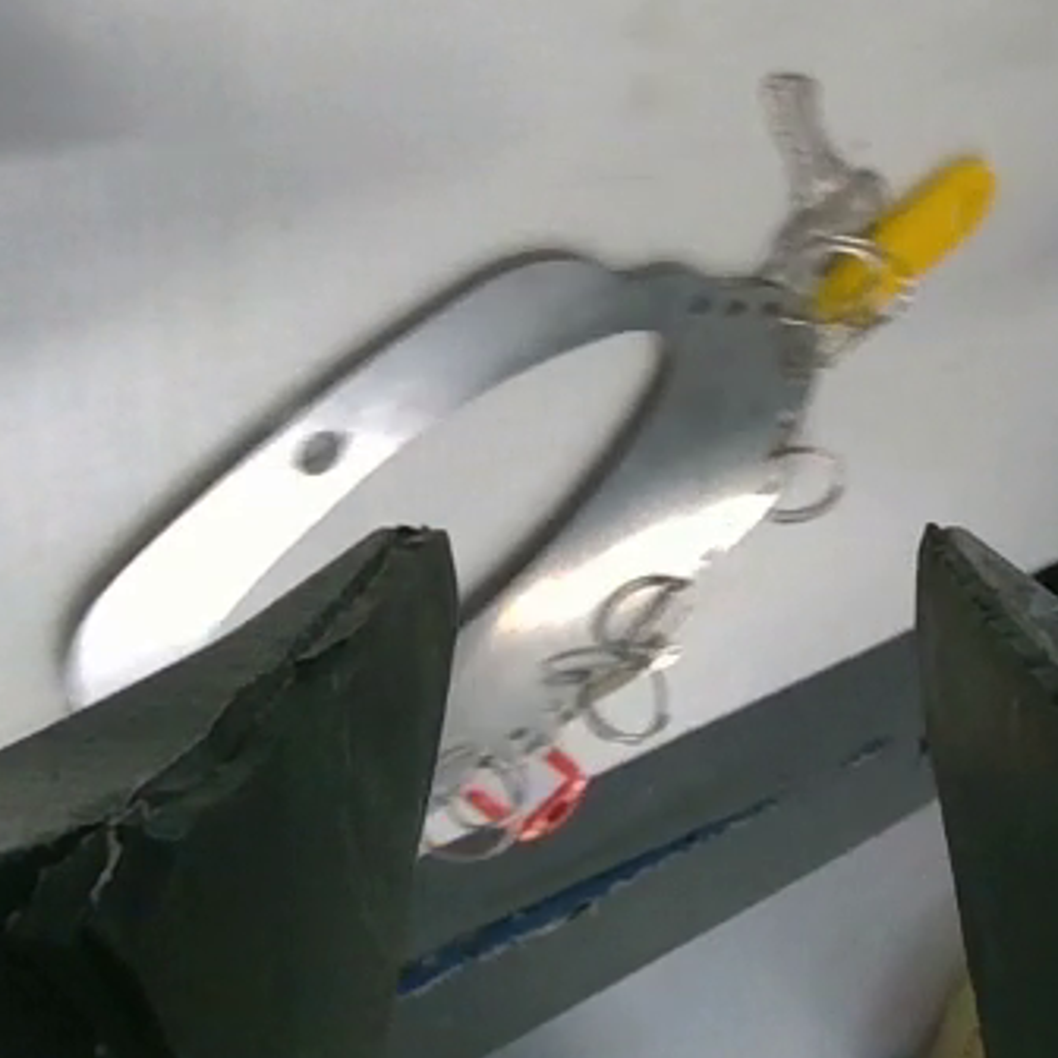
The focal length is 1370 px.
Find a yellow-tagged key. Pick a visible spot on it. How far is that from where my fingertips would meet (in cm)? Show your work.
Where the fingertips would meet: pixel (677, 549), depth: about 14.9 cm
Yellow-tagged key: pixel (936, 212), depth: about 27.5 cm
Forward = object depth - fingertip depth = 27.5 - 14.9 = 12.6 cm
Right of the fingertips: about 5.1 cm
Down from the fingertips: about -5.2 cm
Distance = sqrt(forward^2 + right^2 + down^2) = sqrt(12.6^2 + 5.1^2 + (-5.2)^2) = 14.6 cm
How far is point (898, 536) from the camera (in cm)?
34.8
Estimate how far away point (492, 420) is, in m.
0.230
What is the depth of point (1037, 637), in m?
0.106
